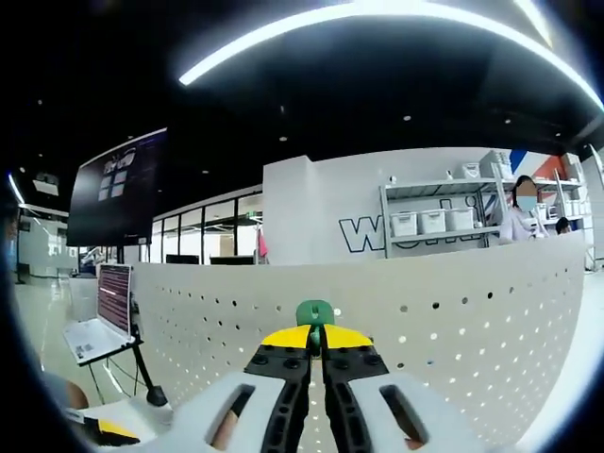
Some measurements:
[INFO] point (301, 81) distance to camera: 1.62 m.
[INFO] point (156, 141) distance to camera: 0.41 m.
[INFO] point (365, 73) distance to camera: 1.45 m.
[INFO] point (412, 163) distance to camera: 2.39 m.
